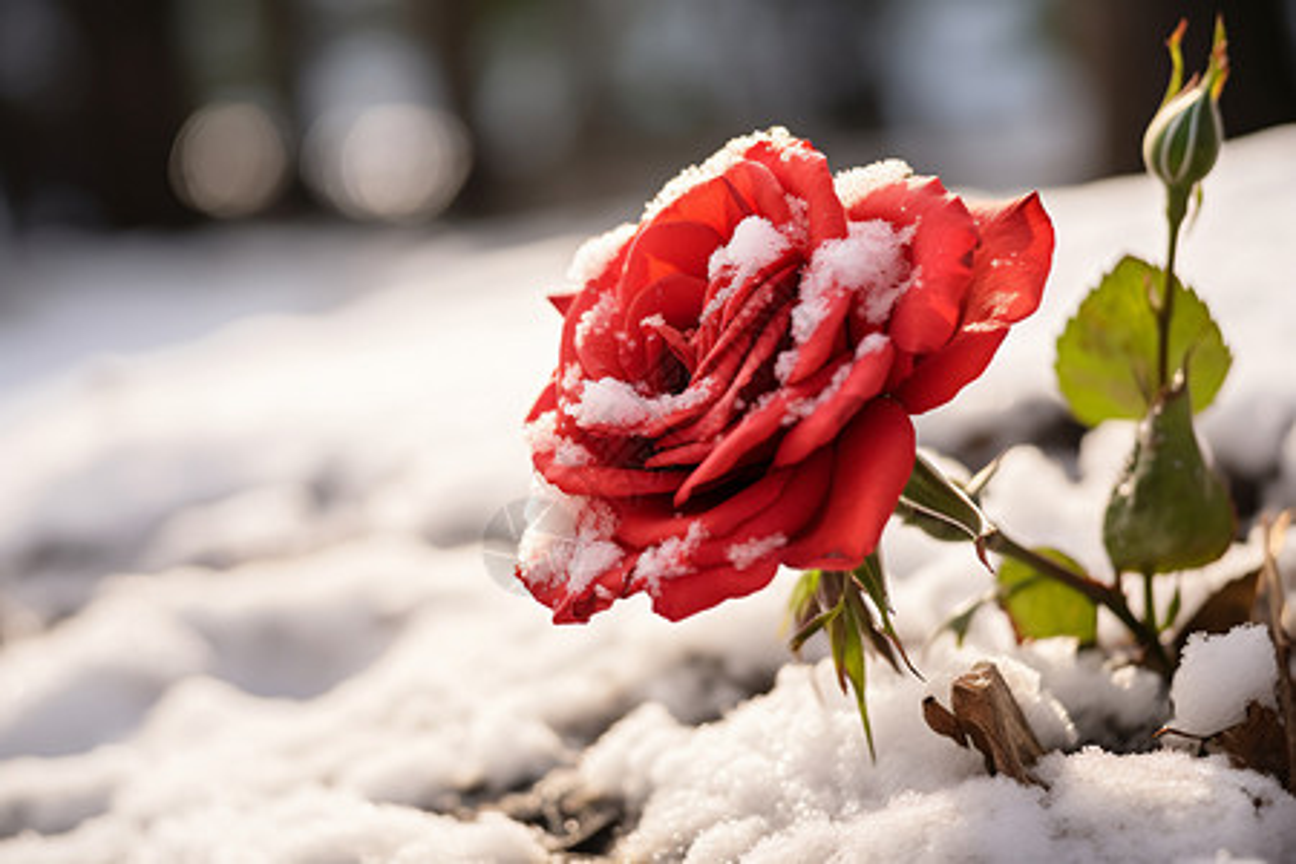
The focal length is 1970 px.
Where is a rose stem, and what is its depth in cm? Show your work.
Location: (1084, 588)
Edge pixels: (992, 531), (1170, 663)
Size in pixels = √((1170 - 992)² + (663 - 531)²) = 222 px
Physical size ≈ 3.6 cm
Distance = focal length × physical size / size in pixels = 1970 × 3.6 / 222 = 31.9 cm
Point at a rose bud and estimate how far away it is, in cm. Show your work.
Location: (1188, 122)
Edge pixels: (1173, 197), (1216, 24)
Size in pixels = √((1216 - 1173)² + (197 - 24)²) = 178 px
Physical size ≈ 2.5 cm
Distance = focal length × physical size / size in pixels = 1970 × 2.5 / 178 = 27.7 cm
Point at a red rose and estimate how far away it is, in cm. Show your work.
Location: (761, 372)
Edge pixels: (525, 580), (1038, 200)
Size in pixels = √((1038 - 525)² + (580 - 200)²) = 638 px
Physical size ≈ 8.5 cm
Distance = focal length × physical size / size in pixels = 1970 × 8.5 / 638 = 26.2 cm
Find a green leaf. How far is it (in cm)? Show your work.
Location: (1167, 496)
Edge pixels: (1162, 571), (1176, 384)
Size in pixels = √((1176 - 1162)² + (571 - 384)²) = 188 px
Physical size ≈ 2.8 cm
Distance = focal length × physical size / size in pixels = 1970 × 2.8 / 188 = 29.3 cm
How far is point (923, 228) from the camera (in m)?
0.266
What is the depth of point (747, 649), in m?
0.387
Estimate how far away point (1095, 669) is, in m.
0.330
